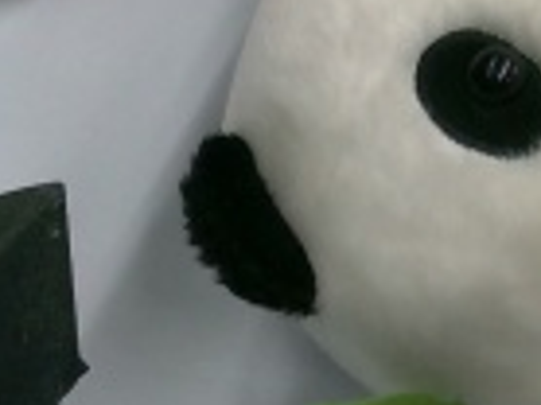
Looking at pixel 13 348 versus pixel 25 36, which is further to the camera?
pixel 25 36

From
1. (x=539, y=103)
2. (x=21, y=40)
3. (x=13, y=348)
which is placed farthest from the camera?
(x=21, y=40)

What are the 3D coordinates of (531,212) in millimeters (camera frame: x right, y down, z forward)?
(45, 2, 143)

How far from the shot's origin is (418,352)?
15.9cm

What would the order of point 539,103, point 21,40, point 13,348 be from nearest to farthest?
point 13,348 → point 539,103 → point 21,40

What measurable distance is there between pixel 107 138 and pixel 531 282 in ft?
0.489

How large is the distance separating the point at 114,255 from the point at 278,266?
0.089m

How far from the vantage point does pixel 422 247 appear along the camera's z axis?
0.151m

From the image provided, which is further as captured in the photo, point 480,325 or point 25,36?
point 25,36

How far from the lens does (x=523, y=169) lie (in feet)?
0.470

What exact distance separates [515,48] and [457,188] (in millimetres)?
29

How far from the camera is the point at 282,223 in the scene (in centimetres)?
16.5

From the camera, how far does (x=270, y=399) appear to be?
22.4 cm

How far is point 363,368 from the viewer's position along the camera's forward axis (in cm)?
17.2

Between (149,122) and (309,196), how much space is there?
110 mm

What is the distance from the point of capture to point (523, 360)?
0.497 feet

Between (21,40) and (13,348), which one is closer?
(13,348)

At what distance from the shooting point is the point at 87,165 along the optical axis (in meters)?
0.252

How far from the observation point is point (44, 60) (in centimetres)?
26.8

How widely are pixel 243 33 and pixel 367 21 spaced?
12.2cm

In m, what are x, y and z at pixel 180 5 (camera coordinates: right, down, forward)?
(-0.029, -0.065, 0.280)

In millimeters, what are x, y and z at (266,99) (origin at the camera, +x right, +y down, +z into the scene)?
(0, -21, 169)

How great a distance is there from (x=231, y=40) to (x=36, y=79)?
0.203 feet
